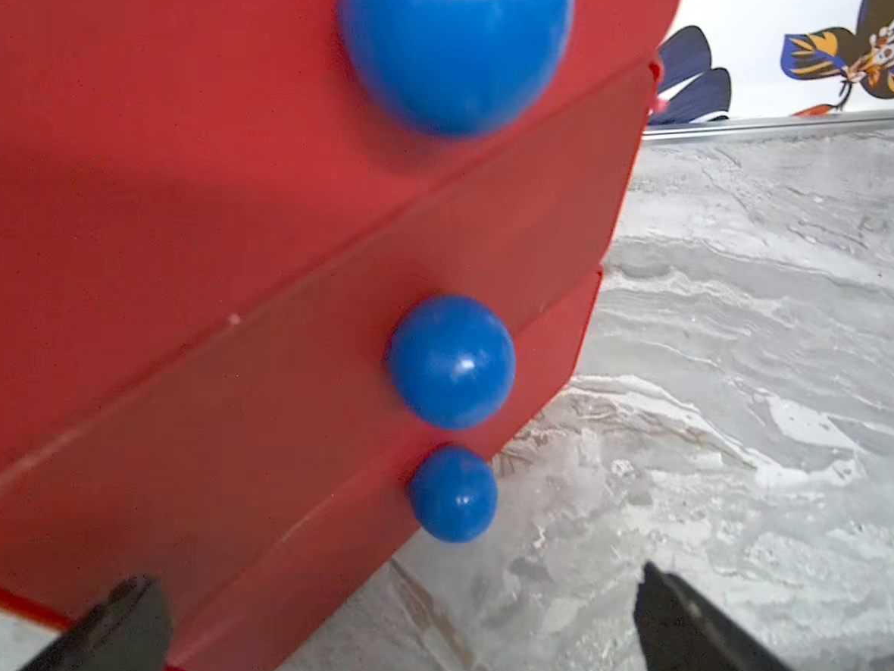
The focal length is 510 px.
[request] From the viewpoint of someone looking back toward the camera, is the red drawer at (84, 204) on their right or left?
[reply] right
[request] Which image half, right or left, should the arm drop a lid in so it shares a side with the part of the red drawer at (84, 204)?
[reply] left
